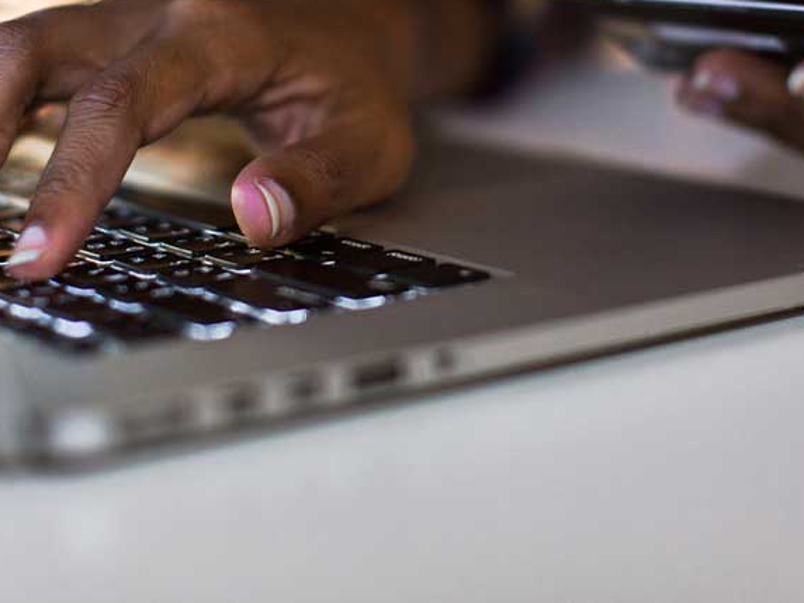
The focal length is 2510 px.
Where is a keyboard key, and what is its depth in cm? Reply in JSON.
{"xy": [331, 283], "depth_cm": 48.6}
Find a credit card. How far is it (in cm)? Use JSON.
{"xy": [704, 24], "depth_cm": 56.6}
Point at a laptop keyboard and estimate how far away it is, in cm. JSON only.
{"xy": [189, 280], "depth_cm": 48.6}
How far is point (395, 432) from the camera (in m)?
0.45
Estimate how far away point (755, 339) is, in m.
0.50
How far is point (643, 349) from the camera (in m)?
0.49
